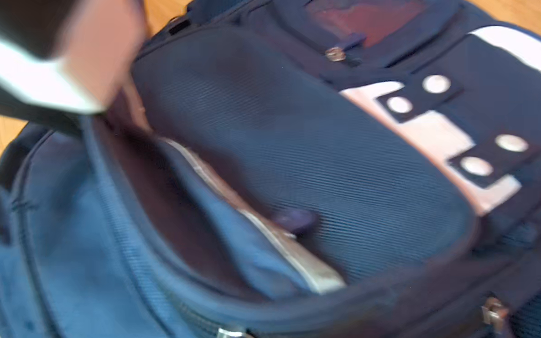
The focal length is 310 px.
What's the depth to the surface at (88, 63) (centimetres)? Round it. Answer: 8 cm
Where along the depth axis is the surface at (373, 39), counting from the camera (centimetres)? Round it. Answer: 27 cm
Could you estimate how far the surface at (311, 171) is from the camera (centimetres)? Round it. Answer: 16 cm
For the surface at (493, 8) and the surface at (325, 53), which is farther from the camera? Answer: The surface at (493, 8)
If I'm looking through this camera, how far away is the surface at (172, 5) (centimetres)? Round it. Answer: 39 cm
Need depth of the surface at (494, 148) from the camera. Answer in centimetres. Round it. Answer: 21 cm
